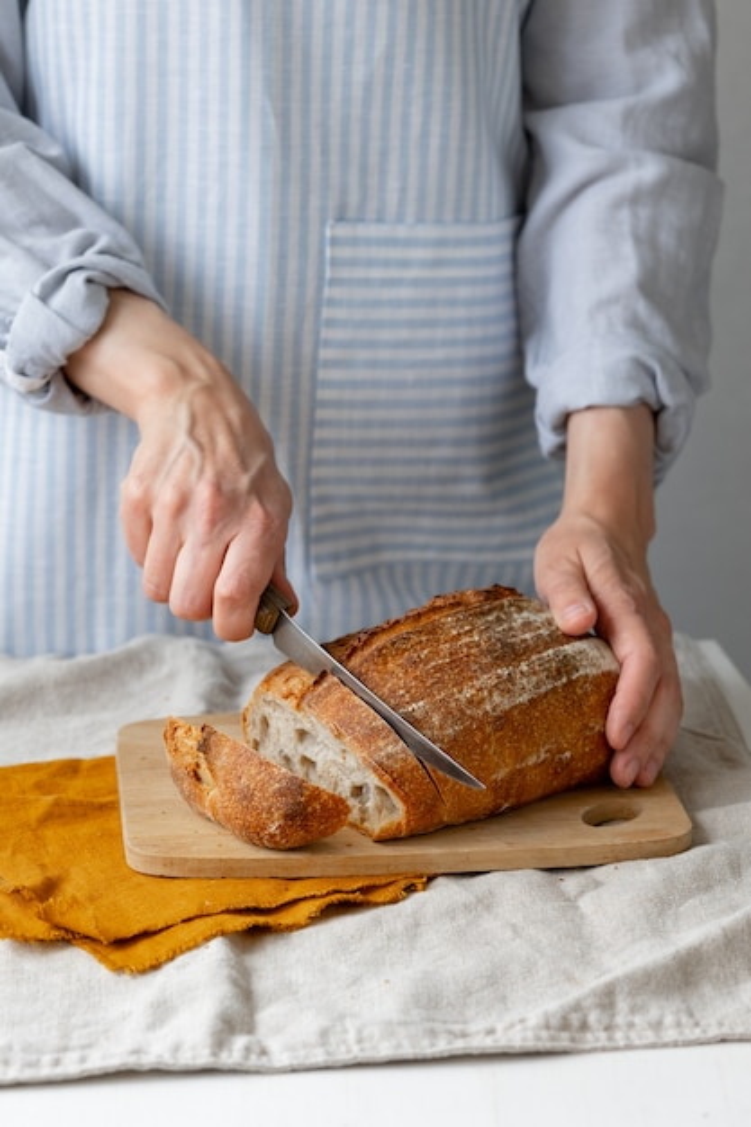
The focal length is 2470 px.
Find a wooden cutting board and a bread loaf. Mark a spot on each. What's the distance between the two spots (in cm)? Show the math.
Wooden cutting board: at (355, 854), depth ≈ 141.8 cm
Bread loaf: at (454, 703), depth ≈ 146.2 cm
Gap in the image plane ≈ 10.2 cm
Depth gap = 146.2 - 141.8 = 4.4 cm
Total distance = √(gap in the image plane² + depth gap²) = √(10.2² + 4.4²) = 11.1 cm
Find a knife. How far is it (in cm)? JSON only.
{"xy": [330, 665], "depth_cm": 147.6}
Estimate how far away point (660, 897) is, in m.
1.393
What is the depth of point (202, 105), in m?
1.691
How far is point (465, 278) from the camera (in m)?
1.767
